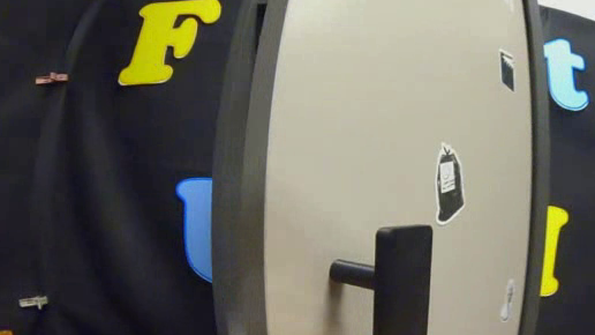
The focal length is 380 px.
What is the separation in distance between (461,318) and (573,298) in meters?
0.991

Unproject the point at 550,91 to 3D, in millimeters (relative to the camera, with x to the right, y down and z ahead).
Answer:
(752, -284, 912)

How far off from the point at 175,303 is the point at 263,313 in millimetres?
923

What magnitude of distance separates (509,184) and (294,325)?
0.271 metres

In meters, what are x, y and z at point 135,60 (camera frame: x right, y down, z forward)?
(-0.510, -0.361, 1.004)

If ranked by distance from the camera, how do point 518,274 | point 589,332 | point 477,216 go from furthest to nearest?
point 589,332 → point 518,274 → point 477,216

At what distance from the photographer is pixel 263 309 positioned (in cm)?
12.3

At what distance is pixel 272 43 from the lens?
0.139m

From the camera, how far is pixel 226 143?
441mm

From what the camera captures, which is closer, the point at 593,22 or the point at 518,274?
the point at 518,274

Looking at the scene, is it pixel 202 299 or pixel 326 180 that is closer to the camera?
pixel 326 180

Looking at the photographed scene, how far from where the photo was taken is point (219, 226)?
1.410 ft

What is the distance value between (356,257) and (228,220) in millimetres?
301

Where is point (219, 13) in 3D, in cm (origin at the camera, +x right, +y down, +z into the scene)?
(-25.7, -50.8, 99.6)

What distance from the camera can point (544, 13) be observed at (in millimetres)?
950

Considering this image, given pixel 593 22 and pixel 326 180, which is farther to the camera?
pixel 593 22

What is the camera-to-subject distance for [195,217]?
0.919 m

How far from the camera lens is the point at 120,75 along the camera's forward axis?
3.288ft

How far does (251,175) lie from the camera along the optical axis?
13.4cm

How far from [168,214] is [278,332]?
2.890 ft

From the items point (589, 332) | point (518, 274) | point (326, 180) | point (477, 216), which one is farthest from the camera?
point (589, 332)

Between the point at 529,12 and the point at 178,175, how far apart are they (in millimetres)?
872

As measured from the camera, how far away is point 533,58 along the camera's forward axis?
370mm
